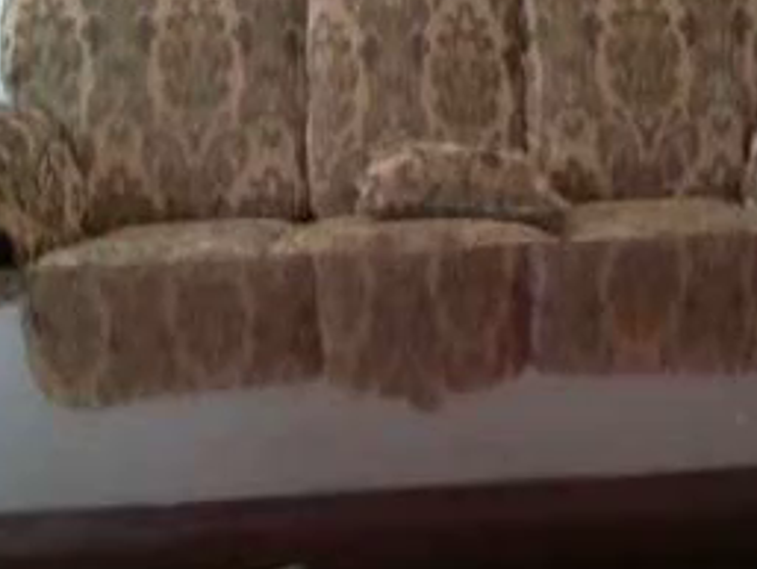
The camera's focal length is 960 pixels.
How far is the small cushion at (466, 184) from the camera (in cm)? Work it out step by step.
Actual size ≈ 39.0 cm
Opposite edges: (364, 179), (552, 189)
Size in the image = √((552 − 364)² + (189 − 179)²) = 188 px
Distance = focal length × actual size ÷ size in the image = 960 × 39.0 ÷ 188 = 199.1 cm
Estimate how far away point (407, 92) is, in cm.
236.6
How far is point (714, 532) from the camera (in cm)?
62.9
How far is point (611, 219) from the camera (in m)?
2.030
